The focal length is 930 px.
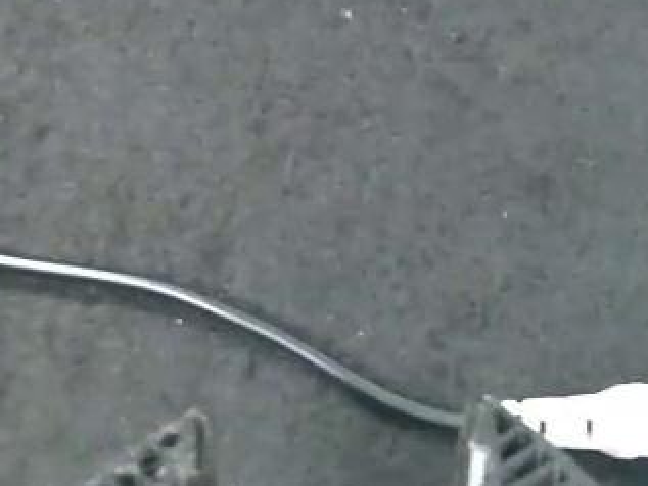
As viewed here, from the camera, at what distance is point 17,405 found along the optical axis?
157 mm

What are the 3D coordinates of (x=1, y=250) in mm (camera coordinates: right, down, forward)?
(-58, 1, 167)

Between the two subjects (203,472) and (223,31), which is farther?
(223,31)

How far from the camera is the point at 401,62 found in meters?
0.180

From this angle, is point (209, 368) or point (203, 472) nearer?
point (203, 472)

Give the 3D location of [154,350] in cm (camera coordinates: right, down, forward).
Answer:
(-3.0, 1.9, 16.1)

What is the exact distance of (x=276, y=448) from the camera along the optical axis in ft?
0.510

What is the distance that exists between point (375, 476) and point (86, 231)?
2.67 inches

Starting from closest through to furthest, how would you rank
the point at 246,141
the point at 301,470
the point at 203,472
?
the point at 203,472
the point at 301,470
the point at 246,141

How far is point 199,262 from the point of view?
16.7cm

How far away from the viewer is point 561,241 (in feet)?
0.554

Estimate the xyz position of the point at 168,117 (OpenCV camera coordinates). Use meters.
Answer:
(-0.029, -0.023, 0.176)

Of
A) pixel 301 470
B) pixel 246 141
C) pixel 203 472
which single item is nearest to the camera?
pixel 203 472

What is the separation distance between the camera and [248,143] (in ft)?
0.571

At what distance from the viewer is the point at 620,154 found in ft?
0.572

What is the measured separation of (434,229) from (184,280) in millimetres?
46

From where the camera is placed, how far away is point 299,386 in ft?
0.522

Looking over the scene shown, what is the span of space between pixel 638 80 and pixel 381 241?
58 millimetres

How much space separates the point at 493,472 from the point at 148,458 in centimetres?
4.3

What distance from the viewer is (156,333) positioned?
6.37 inches

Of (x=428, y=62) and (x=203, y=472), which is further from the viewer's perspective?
(x=428, y=62)

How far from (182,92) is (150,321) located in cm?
4.5

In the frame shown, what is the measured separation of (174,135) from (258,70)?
2.0 cm
